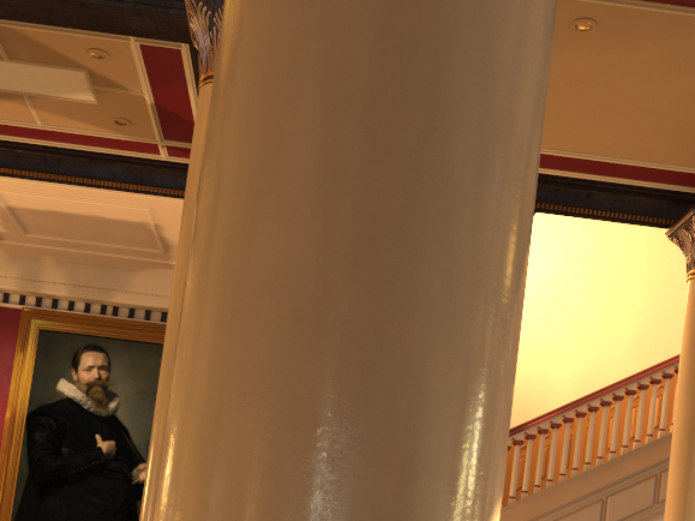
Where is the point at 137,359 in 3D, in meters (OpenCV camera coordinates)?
(-2.95, 1.36, 14.77)

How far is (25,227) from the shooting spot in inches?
533

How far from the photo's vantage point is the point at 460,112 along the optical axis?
1008 mm

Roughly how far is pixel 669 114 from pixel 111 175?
17.3 ft

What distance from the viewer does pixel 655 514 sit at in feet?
36.1

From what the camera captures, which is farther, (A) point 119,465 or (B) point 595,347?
(B) point 595,347

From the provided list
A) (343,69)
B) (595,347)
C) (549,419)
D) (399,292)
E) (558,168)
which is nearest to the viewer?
(399,292)

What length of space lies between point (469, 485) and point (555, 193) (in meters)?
9.40

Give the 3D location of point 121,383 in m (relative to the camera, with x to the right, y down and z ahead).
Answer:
(-3.16, 1.69, 14.66)

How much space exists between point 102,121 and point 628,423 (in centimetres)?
620

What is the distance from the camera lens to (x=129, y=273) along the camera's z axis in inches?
581

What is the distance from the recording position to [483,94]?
1.03 metres

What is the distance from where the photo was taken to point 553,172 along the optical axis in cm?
999

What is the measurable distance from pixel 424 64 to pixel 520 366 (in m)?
14.6

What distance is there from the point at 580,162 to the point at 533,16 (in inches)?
350

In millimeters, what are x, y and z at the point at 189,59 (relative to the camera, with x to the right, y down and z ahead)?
(-1272, -1525, 8795)

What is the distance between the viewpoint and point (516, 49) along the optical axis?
1.07 meters

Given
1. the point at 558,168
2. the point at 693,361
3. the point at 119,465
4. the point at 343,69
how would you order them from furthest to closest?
the point at 119,465 → the point at 558,168 → the point at 693,361 → the point at 343,69

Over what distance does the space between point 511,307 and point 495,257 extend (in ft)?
0.19

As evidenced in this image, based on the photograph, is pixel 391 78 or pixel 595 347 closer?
pixel 391 78

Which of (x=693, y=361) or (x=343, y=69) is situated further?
(x=693, y=361)

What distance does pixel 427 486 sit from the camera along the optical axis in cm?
91

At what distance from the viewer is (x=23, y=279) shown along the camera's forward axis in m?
14.7
